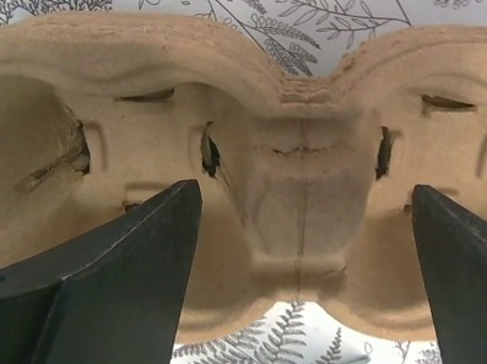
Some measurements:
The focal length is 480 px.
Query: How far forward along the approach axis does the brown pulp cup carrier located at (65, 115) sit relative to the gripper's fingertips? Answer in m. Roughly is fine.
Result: Moving straight along its axis, the tool tip reaches the level of the brown pulp cup carrier located at (65, 115) after 0.03 m.
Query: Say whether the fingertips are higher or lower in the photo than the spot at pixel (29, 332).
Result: The fingertips are higher in the photo.
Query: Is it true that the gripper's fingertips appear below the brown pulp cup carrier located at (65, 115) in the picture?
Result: Yes.
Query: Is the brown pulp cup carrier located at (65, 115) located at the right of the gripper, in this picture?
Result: no
